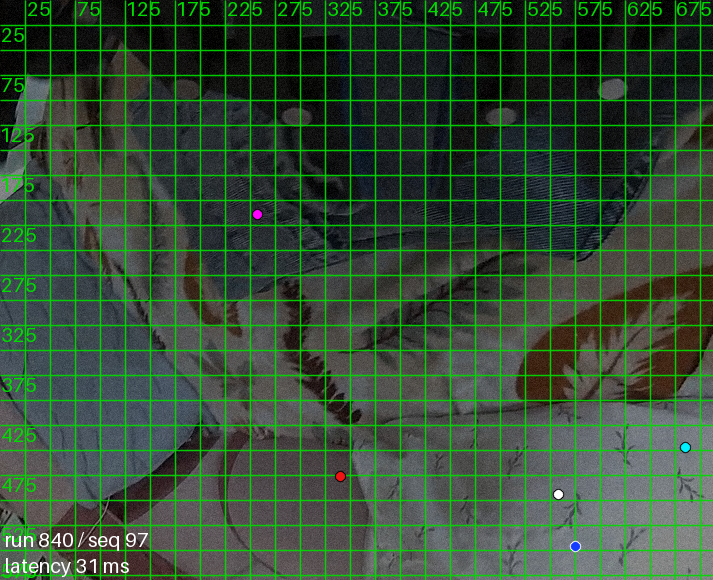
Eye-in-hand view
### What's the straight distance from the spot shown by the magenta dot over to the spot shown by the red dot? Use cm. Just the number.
37.0

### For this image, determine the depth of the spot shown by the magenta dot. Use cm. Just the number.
20.1

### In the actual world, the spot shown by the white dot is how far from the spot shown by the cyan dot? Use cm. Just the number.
8.9

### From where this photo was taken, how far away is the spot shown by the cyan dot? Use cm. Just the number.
14.2

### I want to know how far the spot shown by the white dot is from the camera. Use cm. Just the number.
18.2

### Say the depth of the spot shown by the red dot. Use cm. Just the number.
43.7

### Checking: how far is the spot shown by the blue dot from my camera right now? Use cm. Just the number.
15.6

